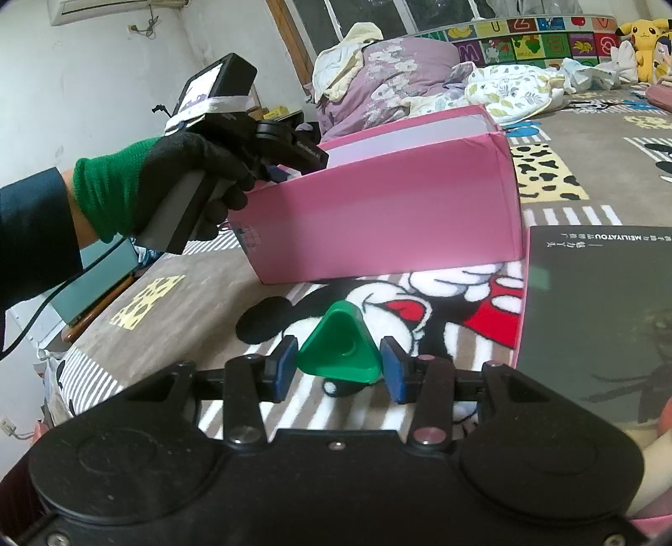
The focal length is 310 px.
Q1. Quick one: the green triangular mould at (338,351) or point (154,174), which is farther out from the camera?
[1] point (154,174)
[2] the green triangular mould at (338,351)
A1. 1

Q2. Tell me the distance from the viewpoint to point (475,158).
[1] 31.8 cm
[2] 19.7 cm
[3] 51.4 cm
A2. 2

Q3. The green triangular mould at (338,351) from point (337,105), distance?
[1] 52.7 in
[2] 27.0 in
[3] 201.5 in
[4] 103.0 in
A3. 1

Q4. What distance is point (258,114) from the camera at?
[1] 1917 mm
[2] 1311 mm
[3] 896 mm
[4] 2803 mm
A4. 1

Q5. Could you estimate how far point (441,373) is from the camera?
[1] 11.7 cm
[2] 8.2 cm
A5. 2

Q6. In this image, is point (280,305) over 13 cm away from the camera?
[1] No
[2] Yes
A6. 2

